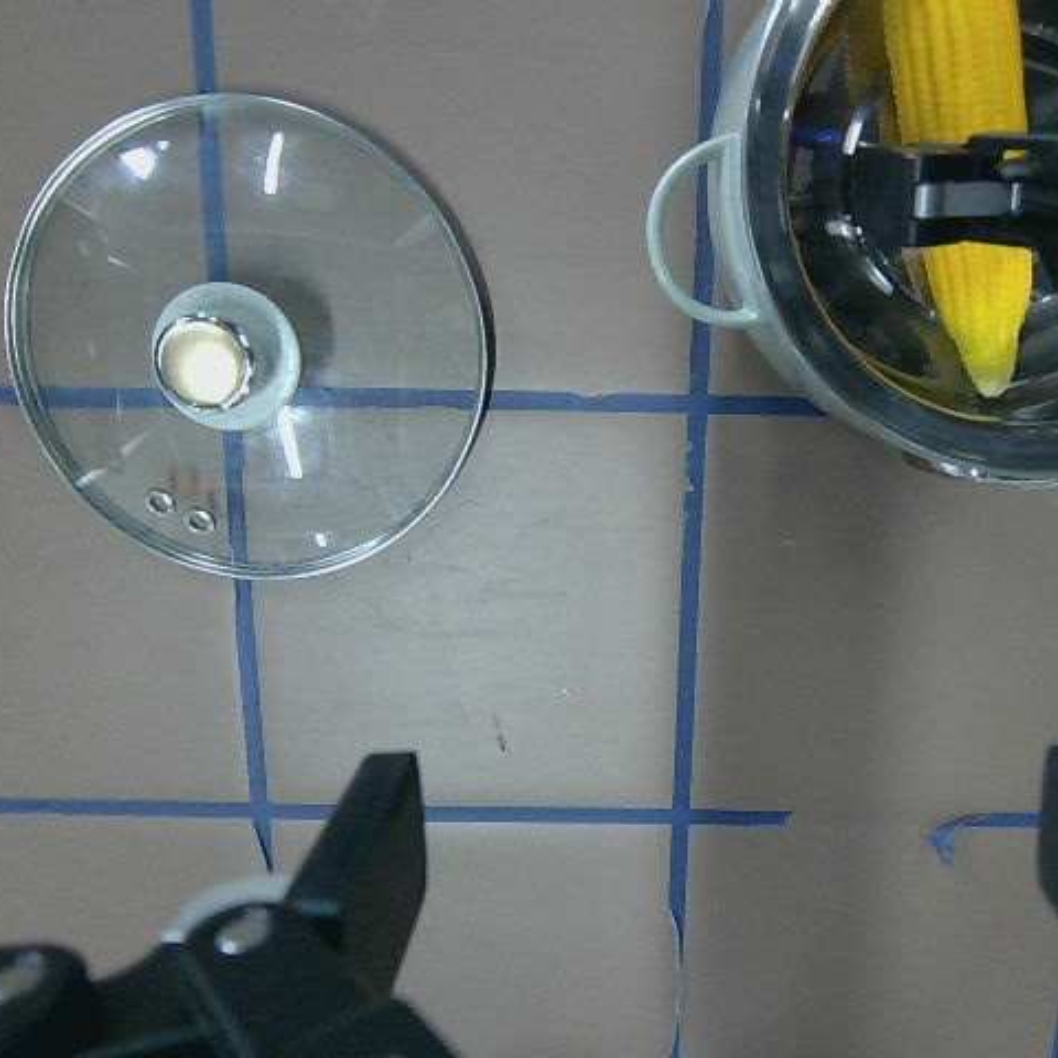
60 centimetres wide hole, the lid @ x=247, y=320 pass or not
Answer yes or no. Yes
Estimate the camera's range to the lid @ x=247, y=320. (in centimetres) A rough figure will do. Don't use digits. Forty-seven centimetres
